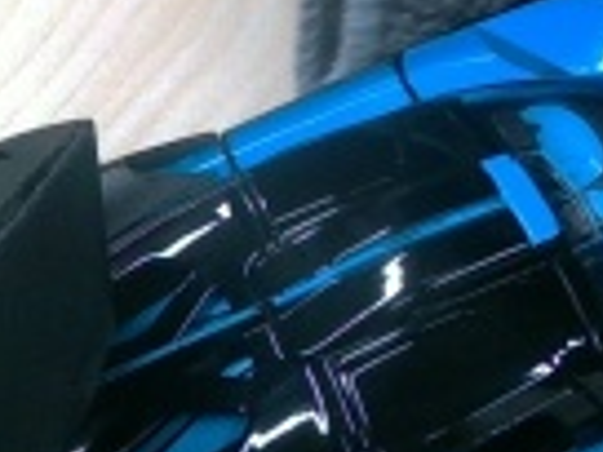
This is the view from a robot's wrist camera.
Give the depth of the blue toy car @ (x=494, y=321) relative to the camera. Answer in m. Round it. Answer: 0.09 meters
How far apart are the spot at (x=90, y=197) and the blue toy car @ (x=494, y=321) in real space, point to point (m)? Round it. Answer: 0.04 meters
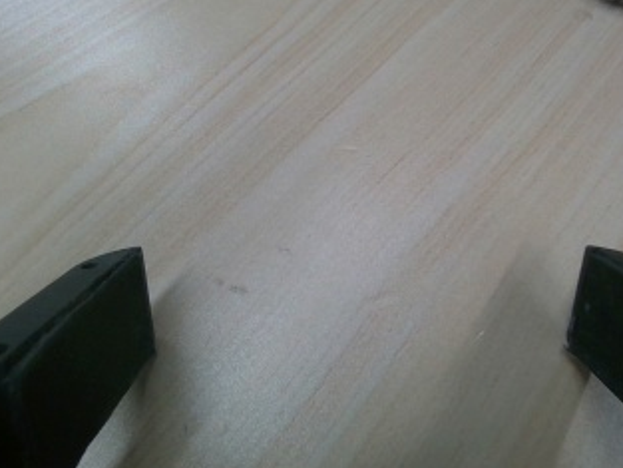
Give the depth of the spot at (x=580, y=387) relative to the camera. Answer in m. Round it. Answer: 0.09 meters
How far apart are the spot at (x=590, y=226) and the spot at (x=176, y=172) in real space, point to point (m)? Round it. Answer: 0.11 meters
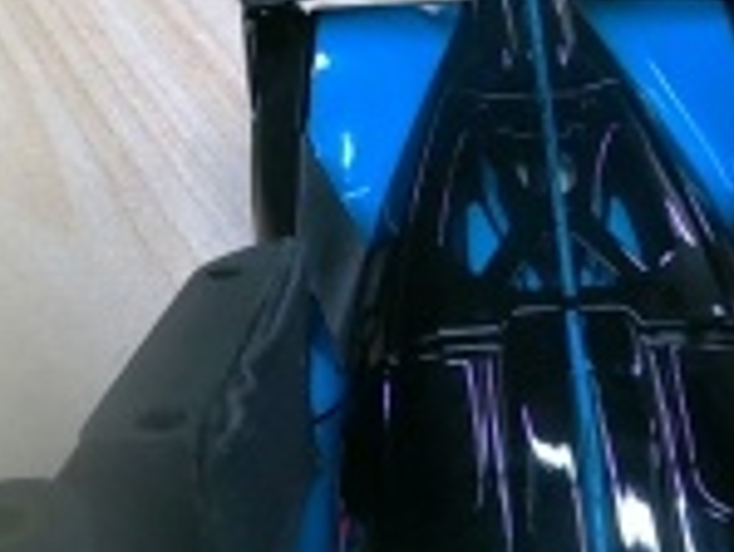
Give the depth of the glossy blue-and-black toy racing car @ (x=554, y=411) relative to the camera. Answer in m. Round it. Answer: 0.08 meters
How far apart are the spot at (x=317, y=273) and the glossy blue-and-black toy racing car @ (x=554, y=411) in real space, point to point (m)? Round it. Answer: 0.03 meters
